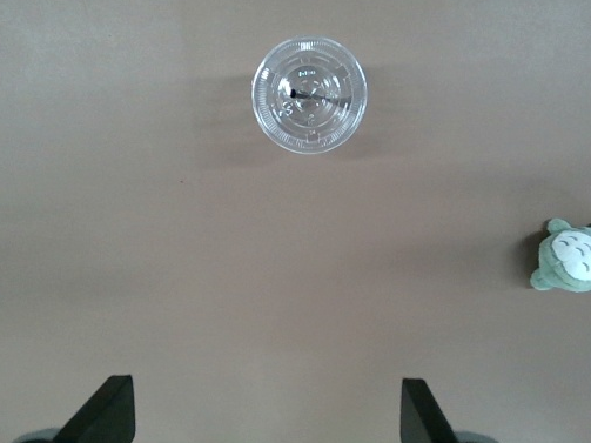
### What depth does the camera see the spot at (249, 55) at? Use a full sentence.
The camera sees the spot at (249, 55) at a depth of 20.2 in.

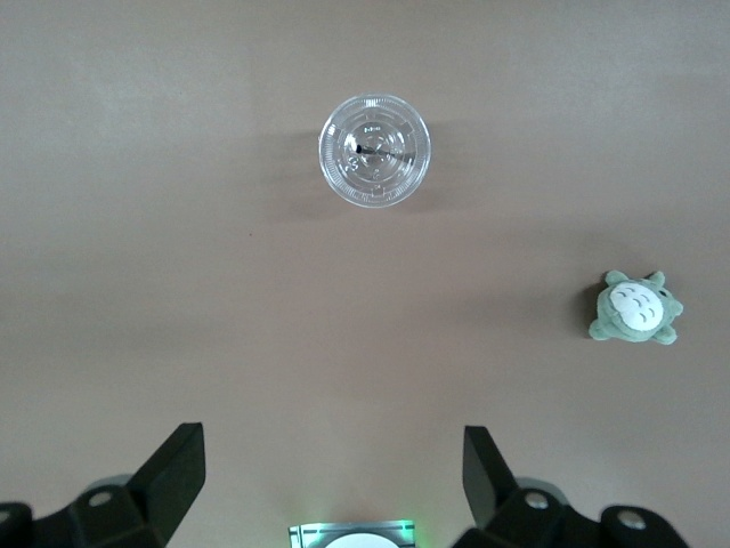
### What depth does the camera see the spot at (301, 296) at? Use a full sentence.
The camera sees the spot at (301, 296) at a depth of 22.7 in.

